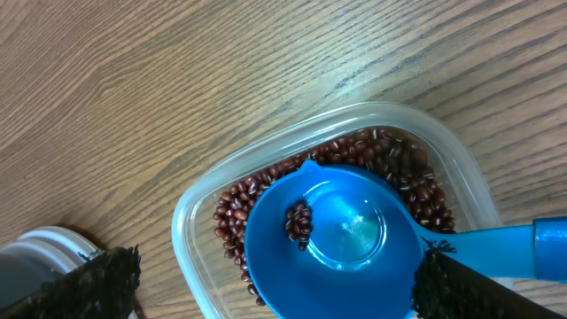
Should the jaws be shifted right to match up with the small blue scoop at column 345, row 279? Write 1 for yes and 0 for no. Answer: 1
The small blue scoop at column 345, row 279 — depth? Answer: About 6.8 inches.
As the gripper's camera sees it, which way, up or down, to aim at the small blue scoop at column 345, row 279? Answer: Down.
